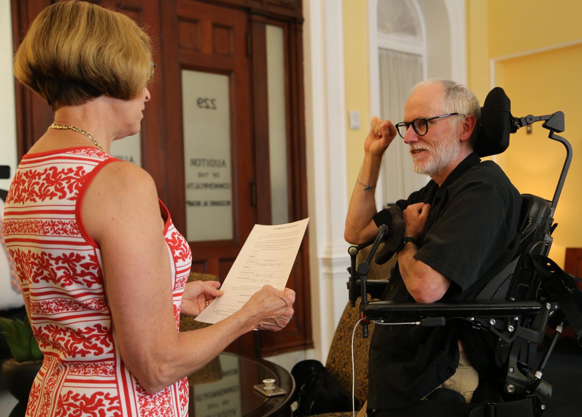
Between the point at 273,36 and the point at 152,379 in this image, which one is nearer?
the point at 152,379

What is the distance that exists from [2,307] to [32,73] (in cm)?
222

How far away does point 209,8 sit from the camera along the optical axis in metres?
4.05

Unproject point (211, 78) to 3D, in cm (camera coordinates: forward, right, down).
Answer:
(409, -60, -98)

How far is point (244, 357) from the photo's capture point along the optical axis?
253 cm

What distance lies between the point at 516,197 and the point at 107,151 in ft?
3.86

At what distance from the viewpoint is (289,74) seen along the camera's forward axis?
4.44 m

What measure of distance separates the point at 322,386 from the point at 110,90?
1.75 m

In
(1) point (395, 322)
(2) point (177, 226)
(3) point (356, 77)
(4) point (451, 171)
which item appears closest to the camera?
(1) point (395, 322)

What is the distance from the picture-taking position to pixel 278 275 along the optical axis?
4.03 feet

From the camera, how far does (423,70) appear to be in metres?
6.10

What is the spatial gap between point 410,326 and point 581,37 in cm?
521

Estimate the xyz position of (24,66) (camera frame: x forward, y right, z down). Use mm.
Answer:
(1027, -504, -268)

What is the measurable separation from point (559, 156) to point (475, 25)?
1721 millimetres

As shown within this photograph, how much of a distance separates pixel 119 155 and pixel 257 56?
1.36 meters

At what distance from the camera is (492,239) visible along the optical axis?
5.01 ft

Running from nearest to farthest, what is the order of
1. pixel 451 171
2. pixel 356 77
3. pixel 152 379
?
pixel 152 379 → pixel 451 171 → pixel 356 77

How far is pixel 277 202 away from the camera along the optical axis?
4395mm

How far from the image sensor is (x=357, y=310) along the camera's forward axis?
2.48 m

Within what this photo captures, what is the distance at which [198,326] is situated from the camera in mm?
2809

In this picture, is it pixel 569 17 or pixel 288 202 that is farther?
pixel 569 17

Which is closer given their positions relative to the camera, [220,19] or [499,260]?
[499,260]

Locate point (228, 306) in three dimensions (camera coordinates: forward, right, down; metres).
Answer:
(1.31, -0.15, 0.23)
